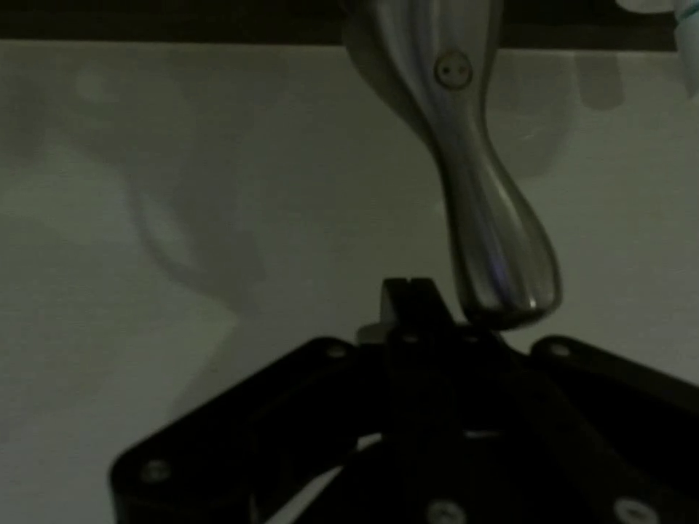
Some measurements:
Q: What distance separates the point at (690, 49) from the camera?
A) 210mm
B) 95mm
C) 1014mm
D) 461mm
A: A) 210mm
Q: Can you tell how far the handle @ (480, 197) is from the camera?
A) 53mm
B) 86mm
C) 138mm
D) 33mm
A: C) 138mm
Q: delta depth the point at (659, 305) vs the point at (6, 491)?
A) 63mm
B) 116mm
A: A) 63mm
